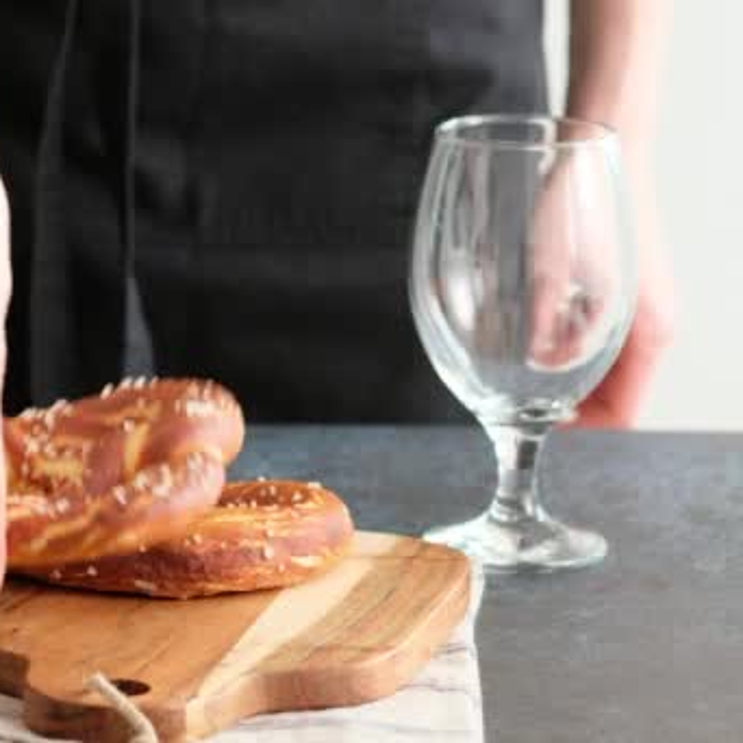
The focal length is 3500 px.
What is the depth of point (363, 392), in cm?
172.4
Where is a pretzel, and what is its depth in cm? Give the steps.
Pixel: (229, 546)
Endpoints: (20, 572), (350, 520)
Span in pixels = √((350 - 20)² + (572 - 520)²) = 334 px
True span ≈ 11.9 cm
Distance from the camera = focal length · true span / span in pixels = 3500 · 11.9 / 334 = 124.7 cm
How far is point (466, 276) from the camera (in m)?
1.318
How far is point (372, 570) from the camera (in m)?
1.266
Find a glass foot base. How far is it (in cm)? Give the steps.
Pixel: (522, 544)
Endpoints: (424, 535), (605, 550)
Span in pixels = √((605 - 424)² + (550 - 535)²) = 182 px
True span ≈ 7.0 cm
Distance from the camera = focal length · true span / span in pixels = 3500 · 7.0 / 182 = 134.6 cm
